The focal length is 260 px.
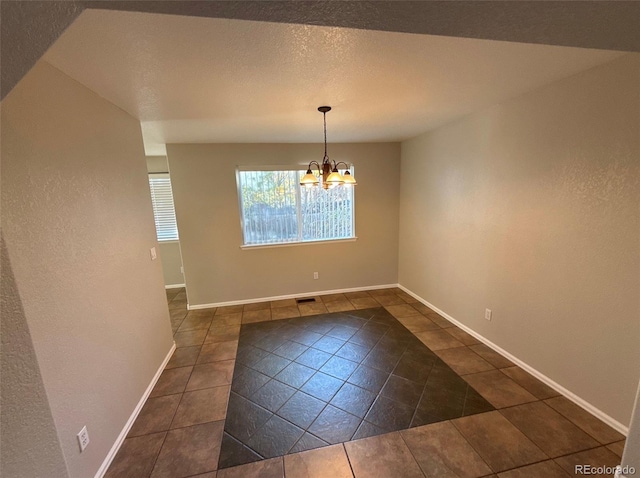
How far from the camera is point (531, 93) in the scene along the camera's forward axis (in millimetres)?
2105

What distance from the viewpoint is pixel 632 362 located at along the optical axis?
1.65 m

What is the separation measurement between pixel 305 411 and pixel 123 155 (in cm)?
250

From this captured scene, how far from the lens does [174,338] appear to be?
317cm

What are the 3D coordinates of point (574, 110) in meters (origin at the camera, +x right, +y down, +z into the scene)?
(1.80, -0.91, 1.83)

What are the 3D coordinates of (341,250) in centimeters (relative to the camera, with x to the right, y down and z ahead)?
(36, 19, 429)

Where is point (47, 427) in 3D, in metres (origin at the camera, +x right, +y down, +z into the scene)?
(-0.89, 0.62, 0.85)

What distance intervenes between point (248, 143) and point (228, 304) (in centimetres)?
245

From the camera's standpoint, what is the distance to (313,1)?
2.56 feet

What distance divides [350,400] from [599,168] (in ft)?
7.99

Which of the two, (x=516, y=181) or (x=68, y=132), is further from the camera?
(x=516, y=181)

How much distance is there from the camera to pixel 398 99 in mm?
2164

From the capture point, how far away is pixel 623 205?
1.63 m

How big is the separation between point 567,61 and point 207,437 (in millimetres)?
3416

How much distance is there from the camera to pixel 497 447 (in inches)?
65.2

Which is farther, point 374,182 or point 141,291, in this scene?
point 374,182

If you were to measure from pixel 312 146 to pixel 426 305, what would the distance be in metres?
2.90

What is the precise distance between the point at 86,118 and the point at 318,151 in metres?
2.75

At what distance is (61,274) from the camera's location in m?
1.36

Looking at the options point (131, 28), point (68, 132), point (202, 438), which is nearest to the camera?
point (131, 28)

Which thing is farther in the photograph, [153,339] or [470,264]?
[470,264]

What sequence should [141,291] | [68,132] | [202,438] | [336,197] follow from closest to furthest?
[68,132]
[202,438]
[141,291]
[336,197]

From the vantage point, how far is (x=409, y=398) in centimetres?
209
